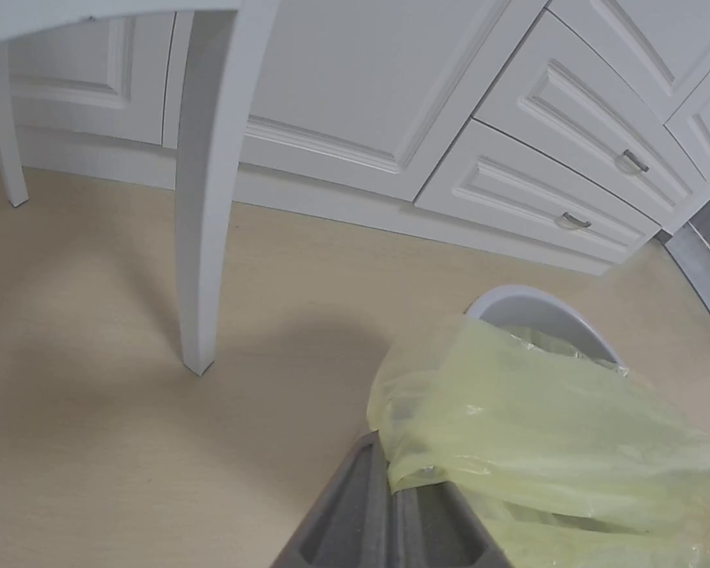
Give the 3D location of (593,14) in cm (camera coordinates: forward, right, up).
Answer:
(29.7, 31.2, 36.1)

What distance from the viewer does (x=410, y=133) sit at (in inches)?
17.70

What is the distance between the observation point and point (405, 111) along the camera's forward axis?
42.0 centimetres

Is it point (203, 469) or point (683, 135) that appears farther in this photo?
point (683, 135)

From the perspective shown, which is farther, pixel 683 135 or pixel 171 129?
pixel 683 135

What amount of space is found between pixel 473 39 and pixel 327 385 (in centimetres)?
46.6

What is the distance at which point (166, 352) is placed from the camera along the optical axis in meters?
0.348

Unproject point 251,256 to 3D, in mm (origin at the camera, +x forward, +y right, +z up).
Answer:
(476, -149, 39)

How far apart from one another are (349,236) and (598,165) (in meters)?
0.503

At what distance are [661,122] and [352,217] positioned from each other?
0.634 m

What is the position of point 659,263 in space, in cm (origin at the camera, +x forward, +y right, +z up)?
(142.8, 169.3, 9.6)

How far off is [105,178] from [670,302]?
199.4 centimetres

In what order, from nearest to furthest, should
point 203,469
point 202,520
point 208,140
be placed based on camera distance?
1. point 208,140
2. point 202,520
3. point 203,469

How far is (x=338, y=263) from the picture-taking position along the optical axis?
53.4 cm

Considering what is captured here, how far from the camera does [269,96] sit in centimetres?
38.4

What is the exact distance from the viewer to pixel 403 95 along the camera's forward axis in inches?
15.78

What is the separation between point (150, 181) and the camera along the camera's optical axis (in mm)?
461

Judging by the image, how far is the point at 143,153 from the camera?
0.420m

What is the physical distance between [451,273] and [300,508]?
0.476 m

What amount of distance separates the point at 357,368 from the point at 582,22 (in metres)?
0.561

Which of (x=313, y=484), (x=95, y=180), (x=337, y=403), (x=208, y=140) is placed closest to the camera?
(x=208, y=140)

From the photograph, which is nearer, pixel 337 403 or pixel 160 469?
pixel 160 469

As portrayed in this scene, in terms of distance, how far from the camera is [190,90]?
0.131 metres
